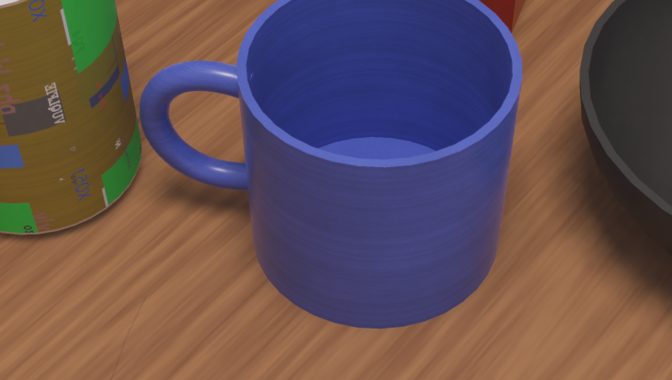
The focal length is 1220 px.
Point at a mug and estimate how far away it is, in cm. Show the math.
Pixel: (367, 107)
Endpoints: (168, 164), (509, 164)
Size in pixels = 509 - 168 = 341 px
Real size: about 11.8 cm
Distance from the camera = focal length * real size / size in pixels = 1220 * 11.8 / 341 = 42.2 cm
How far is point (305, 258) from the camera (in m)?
0.388
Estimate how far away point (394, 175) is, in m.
0.349
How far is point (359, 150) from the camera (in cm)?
45.4
